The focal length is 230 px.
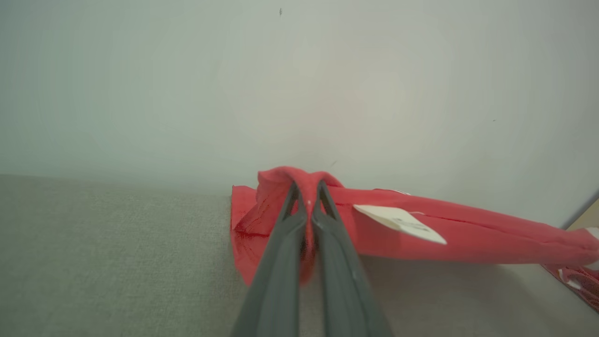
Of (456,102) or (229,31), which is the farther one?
(456,102)

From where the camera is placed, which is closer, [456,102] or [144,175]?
[144,175]

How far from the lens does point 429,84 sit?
0.46 metres

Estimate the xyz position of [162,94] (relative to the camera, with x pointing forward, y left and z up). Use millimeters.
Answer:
(365, 228, 136)

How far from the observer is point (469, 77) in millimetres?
473

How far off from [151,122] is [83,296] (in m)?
0.31

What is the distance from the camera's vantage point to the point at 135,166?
1.352 feet

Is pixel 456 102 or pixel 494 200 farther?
pixel 494 200

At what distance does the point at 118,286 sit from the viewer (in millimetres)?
168

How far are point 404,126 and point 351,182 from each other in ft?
0.56

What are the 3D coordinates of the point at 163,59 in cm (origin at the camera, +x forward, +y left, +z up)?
(34.2, 21.3, 18.2)

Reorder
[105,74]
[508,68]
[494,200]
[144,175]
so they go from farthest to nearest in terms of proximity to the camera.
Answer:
[494,200] > [508,68] > [144,175] > [105,74]

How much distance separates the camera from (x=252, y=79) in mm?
385

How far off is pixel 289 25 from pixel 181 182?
34.8 centimetres

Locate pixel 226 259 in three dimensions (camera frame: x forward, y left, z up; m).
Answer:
(0.221, 0.073, -0.080)

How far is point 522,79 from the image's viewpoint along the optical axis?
0.50m

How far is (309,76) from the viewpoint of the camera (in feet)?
1.32

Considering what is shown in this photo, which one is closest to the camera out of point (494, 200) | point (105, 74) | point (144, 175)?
point (105, 74)

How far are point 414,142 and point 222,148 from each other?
1.400 ft

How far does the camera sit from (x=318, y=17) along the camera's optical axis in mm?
360

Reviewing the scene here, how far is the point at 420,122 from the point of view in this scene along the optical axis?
502 millimetres

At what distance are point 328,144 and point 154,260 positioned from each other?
36.9cm

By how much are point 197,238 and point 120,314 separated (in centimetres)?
8.9
